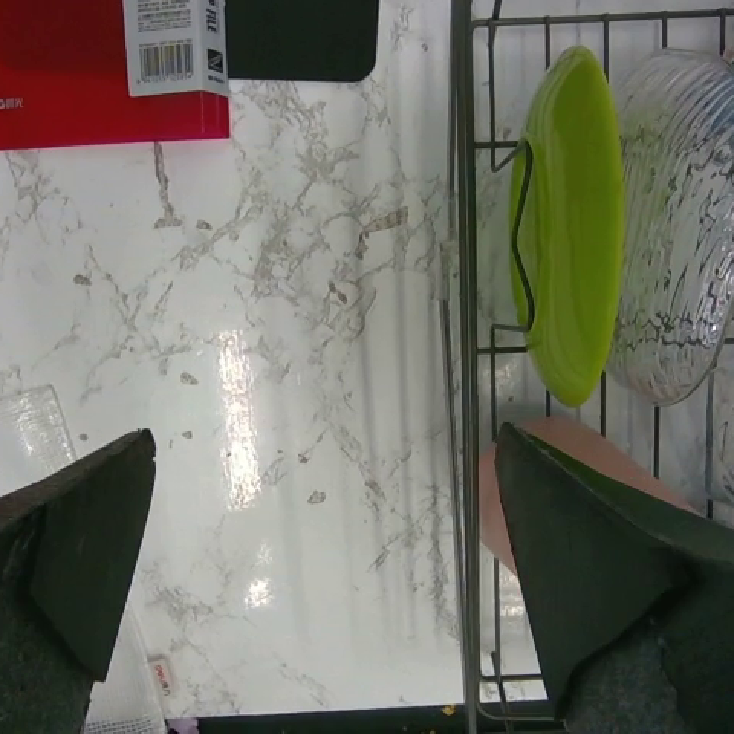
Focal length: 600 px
If this photo were flipped top-to-bottom, on which side of centre would the dish rack at column 509, row 711 be: left or right?
[1] left [2] right
2
Does the right half of the photo contain more or less of the bowl at column 693, row 146 than the left half?
[1] less [2] more
2
